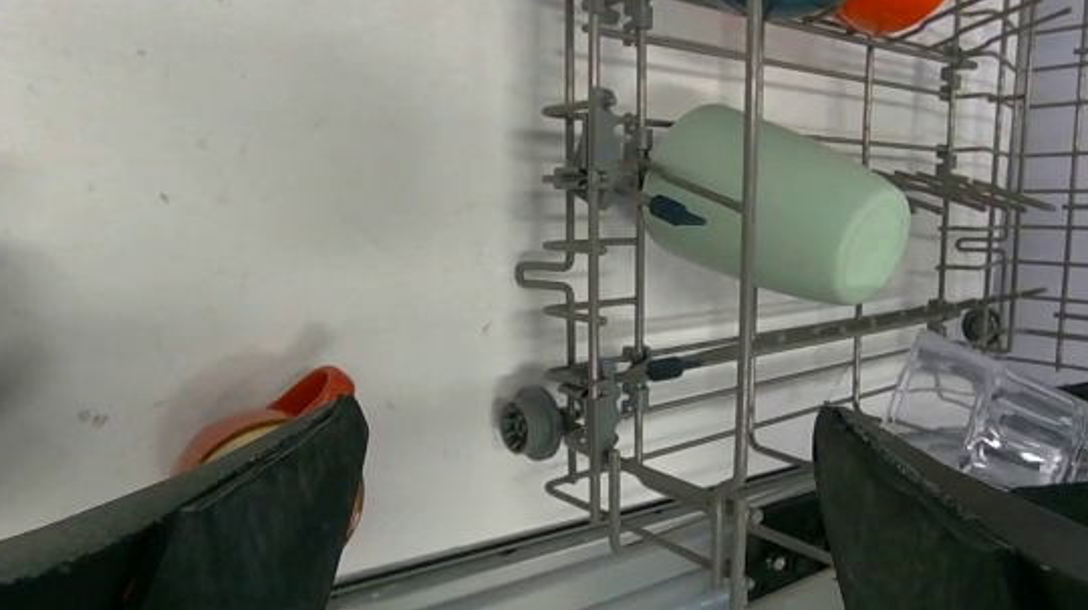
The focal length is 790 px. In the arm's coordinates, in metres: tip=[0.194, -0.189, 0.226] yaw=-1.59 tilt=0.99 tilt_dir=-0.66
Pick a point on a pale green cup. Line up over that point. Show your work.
Pale green cup: pixel (833, 224)
Where the gripper would land: (233, 306)
Offset right in the image ~ 0.184 m
Offset up in the image ~ 0.035 m
Image right, in the arm's axes = (cos(yaw), sin(yaw)) = (cos(-1.59), sin(-1.59)) = (-0.019, -1.000)
Image up, in the arm's axes = (-sin(yaw), cos(yaw)) = (1.000, -0.019)
Move = offset right * image right + offset up * image up = 0.184 * (-0.019, -1.000) + 0.035 * (1.000, -0.019) = (0.032, -0.185) m
Target = tip + move = (0.194, -0.189) + (0.032, -0.185) = (0.226, -0.374) m
Distance to move = sqrt(0.032**2 + (-0.185)**2) = 0.188 m
Lined up to begin with (within 0.02 m)? 0.188 >= 0.02, so no
